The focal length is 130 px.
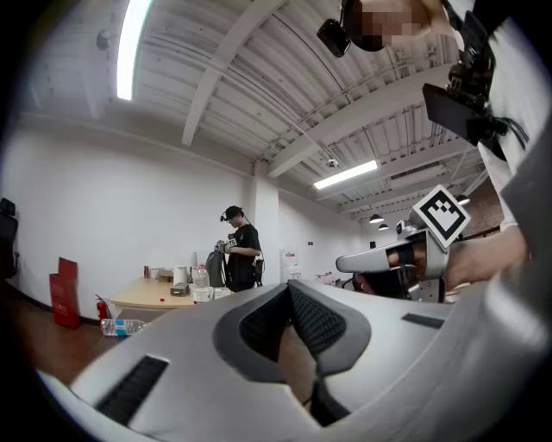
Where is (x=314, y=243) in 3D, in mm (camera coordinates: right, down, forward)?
(868, 653, 3248)

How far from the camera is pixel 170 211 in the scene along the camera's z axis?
4.424 feet

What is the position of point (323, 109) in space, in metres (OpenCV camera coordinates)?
(0.564, -1.429, 1.358)

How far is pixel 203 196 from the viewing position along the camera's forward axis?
1.694 m

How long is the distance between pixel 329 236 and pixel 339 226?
0.927m

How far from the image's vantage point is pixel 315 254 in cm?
320.8

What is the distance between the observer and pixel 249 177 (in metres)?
2.256

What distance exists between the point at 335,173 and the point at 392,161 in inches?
50.15

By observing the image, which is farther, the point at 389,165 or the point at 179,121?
the point at 389,165

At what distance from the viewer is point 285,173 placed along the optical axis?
9.276 ft

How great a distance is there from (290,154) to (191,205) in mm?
1639

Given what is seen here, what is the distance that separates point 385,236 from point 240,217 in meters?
5.382

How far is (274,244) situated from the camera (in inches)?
85.69

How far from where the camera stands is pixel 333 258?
378.1 cm

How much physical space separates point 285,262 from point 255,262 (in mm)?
993

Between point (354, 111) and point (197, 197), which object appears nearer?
point (354, 111)

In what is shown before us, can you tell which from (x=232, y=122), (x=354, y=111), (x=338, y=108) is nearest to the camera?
(x=354, y=111)

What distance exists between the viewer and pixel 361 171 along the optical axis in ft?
5.684

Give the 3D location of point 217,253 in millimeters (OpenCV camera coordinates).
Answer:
(-596, 332, 1144)

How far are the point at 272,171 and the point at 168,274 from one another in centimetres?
212.6

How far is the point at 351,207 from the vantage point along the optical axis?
4.201 meters

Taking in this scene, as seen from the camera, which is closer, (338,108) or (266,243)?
(338,108)

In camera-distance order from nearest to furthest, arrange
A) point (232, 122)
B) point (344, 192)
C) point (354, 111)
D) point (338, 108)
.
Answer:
point (354, 111)
point (338, 108)
point (232, 122)
point (344, 192)
